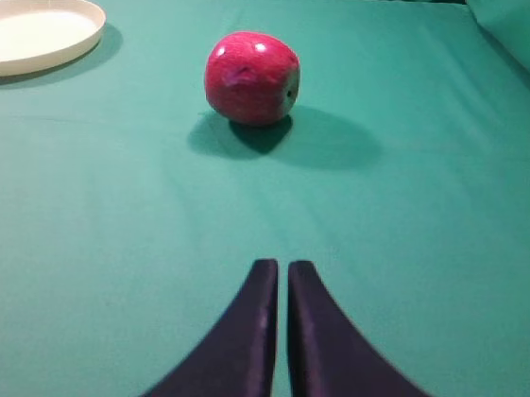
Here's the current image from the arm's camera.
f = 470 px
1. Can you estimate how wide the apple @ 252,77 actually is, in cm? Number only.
7.9
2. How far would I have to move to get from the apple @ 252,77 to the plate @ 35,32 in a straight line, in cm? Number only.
33.3
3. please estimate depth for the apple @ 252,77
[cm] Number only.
36.4
